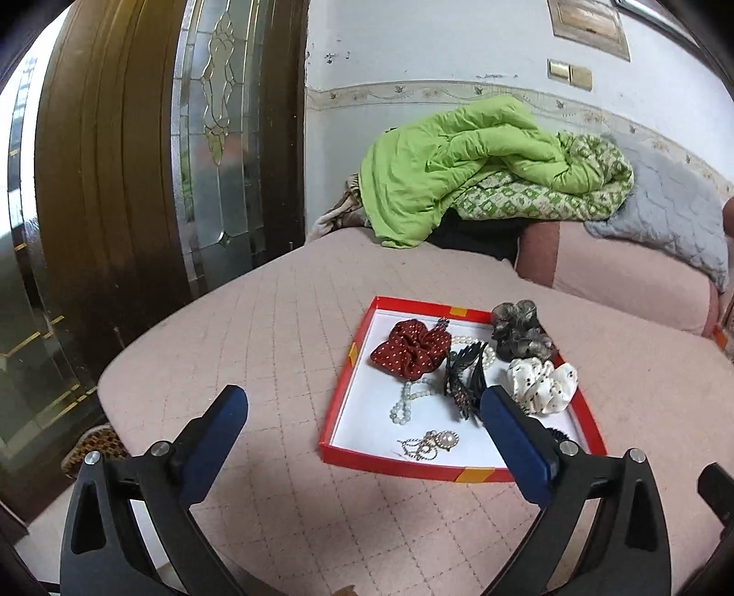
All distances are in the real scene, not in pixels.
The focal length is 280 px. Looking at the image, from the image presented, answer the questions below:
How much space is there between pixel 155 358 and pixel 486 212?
2.549 ft

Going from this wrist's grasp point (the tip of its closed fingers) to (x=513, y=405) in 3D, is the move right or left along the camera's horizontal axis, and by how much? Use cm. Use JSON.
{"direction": "right", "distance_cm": 5.3}

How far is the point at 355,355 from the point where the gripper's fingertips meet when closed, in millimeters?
182

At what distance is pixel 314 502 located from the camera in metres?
0.178

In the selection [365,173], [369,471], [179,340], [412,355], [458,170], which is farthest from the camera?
[365,173]

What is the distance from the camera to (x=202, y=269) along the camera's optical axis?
0.812m

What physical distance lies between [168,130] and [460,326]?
868 millimetres

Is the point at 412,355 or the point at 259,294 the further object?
the point at 259,294

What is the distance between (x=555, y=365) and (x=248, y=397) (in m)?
0.374

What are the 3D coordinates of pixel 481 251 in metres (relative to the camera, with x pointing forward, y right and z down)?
(0.708, 0.315, -0.148)

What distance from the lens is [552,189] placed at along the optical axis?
1.893ft

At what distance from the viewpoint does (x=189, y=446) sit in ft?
0.211

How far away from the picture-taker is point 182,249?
71.6cm

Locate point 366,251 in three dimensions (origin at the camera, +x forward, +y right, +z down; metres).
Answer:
(0.676, 0.004, -0.132)

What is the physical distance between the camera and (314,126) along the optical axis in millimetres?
1014

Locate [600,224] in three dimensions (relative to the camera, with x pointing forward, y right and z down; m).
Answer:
(0.529, 0.623, -0.216)

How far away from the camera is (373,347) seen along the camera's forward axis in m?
0.352

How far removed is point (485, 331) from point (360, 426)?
24.7 centimetres

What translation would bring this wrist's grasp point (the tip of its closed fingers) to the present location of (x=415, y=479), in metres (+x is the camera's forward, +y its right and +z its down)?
(0.065, 0.041, 0.106)

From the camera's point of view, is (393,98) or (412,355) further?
(393,98)

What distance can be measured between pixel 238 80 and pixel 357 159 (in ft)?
1.921

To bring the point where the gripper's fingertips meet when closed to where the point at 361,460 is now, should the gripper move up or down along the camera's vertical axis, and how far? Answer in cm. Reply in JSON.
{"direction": "down", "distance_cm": 8.4}

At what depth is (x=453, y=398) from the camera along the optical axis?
272 mm

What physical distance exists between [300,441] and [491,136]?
801 millimetres

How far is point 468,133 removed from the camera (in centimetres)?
63.8

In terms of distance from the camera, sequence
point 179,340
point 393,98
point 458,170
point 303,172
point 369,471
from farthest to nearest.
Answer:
point 303,172, point 393,98, point 458,170, point 179,340, point 369,471

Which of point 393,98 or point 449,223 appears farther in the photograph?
point 393,98
